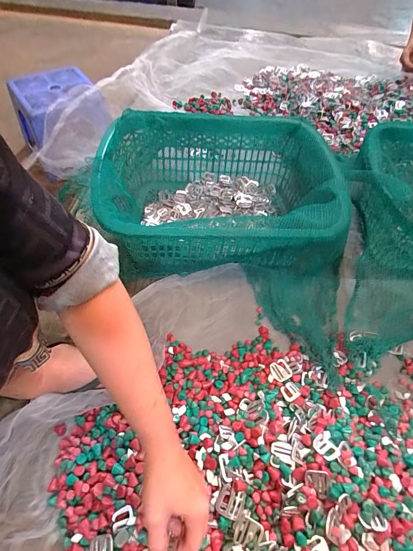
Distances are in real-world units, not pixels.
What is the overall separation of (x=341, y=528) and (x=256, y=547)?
106 mm

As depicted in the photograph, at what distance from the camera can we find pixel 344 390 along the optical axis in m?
0.52

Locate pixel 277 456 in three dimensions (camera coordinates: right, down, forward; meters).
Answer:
(0.098, 0.249, 0.432)

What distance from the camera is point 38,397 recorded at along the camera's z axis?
45.4 cm

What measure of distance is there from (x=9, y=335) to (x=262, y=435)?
35.8 cm

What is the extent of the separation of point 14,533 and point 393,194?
790mm

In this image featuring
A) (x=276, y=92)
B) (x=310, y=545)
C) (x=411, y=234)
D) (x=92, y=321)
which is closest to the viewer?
(x=92, y=321)

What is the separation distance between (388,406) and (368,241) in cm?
35.4

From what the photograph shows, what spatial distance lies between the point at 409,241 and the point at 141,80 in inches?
37.00

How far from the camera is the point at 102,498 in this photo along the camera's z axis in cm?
41.3

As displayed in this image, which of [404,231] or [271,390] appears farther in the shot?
[404,231]

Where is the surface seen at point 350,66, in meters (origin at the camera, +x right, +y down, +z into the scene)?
(0.626, -0.907, 1.366)

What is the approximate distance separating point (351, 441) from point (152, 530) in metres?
0.29

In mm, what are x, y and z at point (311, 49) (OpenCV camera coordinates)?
(437, -938, 1305)

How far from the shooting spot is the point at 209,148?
0.74 metres

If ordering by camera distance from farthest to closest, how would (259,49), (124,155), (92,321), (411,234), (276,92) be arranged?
(259,49) > (276,92) > (124,155) > (411,234) > (92,321)

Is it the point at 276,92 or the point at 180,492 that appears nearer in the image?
the point at 180,492

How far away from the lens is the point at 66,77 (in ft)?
3.14

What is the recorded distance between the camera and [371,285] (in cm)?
62.8

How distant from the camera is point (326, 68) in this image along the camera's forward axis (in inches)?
53.53

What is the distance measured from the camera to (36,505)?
1.371 ft

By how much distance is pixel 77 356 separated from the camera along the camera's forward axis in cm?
49.9

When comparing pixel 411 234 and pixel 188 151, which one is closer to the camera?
pixel 411 234
